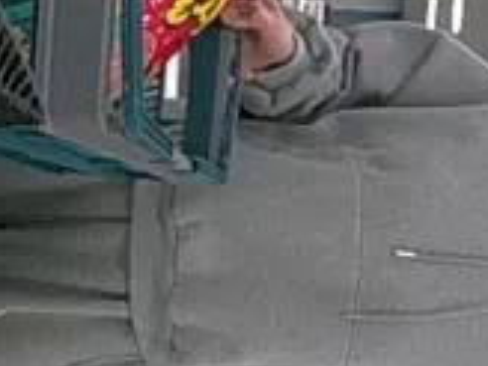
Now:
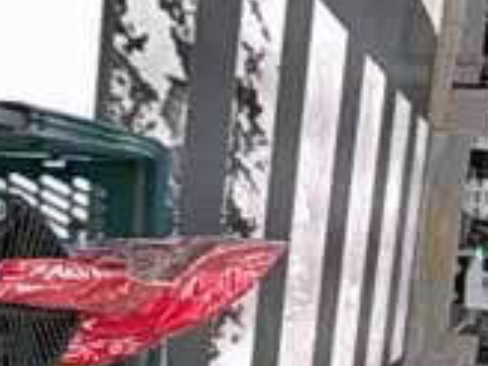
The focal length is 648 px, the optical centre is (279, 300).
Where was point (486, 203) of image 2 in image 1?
hidden
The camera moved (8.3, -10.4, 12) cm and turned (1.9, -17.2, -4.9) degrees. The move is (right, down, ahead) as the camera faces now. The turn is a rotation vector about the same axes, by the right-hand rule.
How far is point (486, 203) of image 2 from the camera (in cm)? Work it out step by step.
Same point in image 1: hidden, so can't triangulate
Depth by eye ≈ 866.5 cm
